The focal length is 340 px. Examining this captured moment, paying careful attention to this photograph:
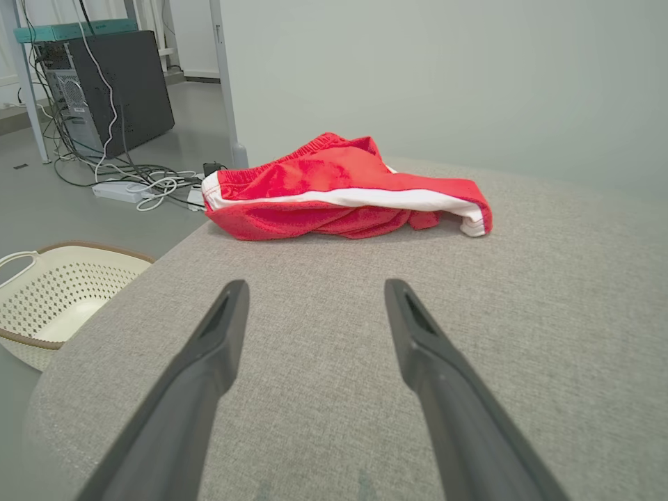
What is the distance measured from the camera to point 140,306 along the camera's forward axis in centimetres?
25.2

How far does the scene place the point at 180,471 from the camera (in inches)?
2.24

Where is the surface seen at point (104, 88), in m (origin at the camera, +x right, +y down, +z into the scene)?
(-0.871, -0.617, 1.264)

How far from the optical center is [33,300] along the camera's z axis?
0.609m

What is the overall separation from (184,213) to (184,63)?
1.796 m

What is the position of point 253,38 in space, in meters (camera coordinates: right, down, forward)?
(-0.174, -0.459, 0.740)

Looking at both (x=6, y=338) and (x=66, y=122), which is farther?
(x=66, y=122)

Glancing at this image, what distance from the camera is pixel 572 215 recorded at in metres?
0.326

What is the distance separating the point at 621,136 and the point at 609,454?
66.6 cm

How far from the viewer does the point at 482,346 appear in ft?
0.657

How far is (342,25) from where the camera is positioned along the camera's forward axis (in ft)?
2.202

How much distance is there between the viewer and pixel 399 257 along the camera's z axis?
0.888ft

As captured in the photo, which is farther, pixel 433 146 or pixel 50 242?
pixel 50 242

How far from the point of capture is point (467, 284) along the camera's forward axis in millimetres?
242

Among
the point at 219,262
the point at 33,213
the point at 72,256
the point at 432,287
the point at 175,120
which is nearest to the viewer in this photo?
the point at 432,287

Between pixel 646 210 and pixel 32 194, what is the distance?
1.651 meters

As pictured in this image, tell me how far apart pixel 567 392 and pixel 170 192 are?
1238 mm

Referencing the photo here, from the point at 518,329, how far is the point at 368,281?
101 millimetres

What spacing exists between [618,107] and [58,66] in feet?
5.355

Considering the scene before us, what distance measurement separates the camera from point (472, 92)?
0.655m

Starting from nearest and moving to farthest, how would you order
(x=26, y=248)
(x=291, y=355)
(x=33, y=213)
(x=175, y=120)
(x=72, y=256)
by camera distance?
(x=291, y=355), (x=72, y=256), (x=26, y=248), (x=33, y=213), (x=175, y=120)

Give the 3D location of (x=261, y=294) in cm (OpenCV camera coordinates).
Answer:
(-5.2, 3.2, 24.3)

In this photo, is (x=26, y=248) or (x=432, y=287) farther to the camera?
(x=26, y=248)
